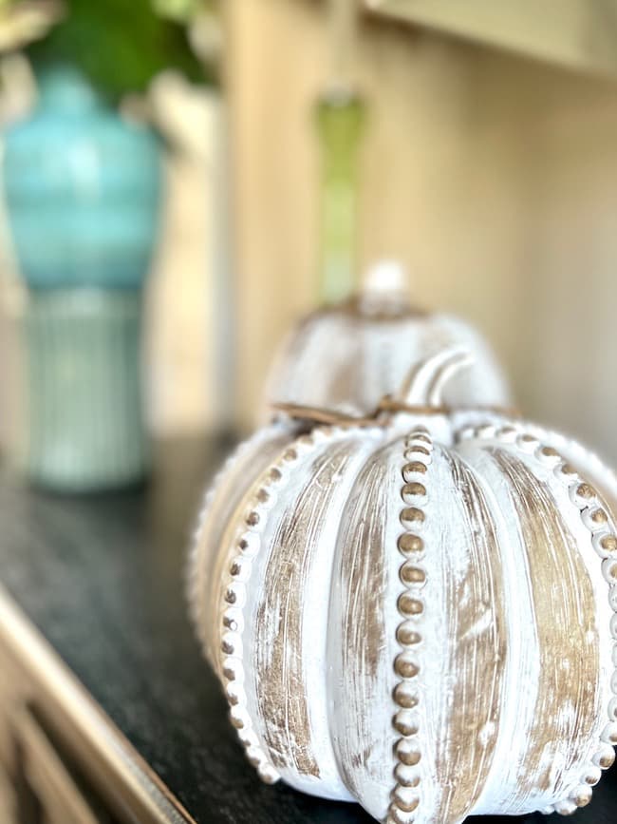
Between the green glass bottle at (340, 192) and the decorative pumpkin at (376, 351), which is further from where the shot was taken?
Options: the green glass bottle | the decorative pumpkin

the green glass bottle

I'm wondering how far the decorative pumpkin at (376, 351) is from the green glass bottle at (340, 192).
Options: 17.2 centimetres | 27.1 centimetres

27.1 centimetres

